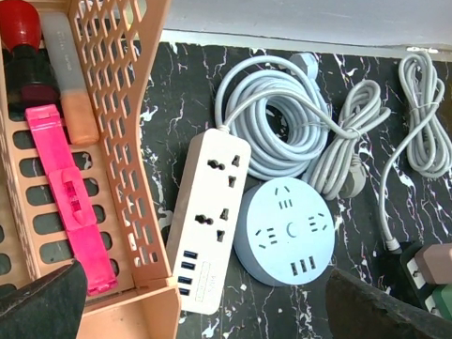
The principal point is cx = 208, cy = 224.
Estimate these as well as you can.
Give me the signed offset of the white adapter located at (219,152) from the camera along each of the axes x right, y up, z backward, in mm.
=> (10, 63, -356)
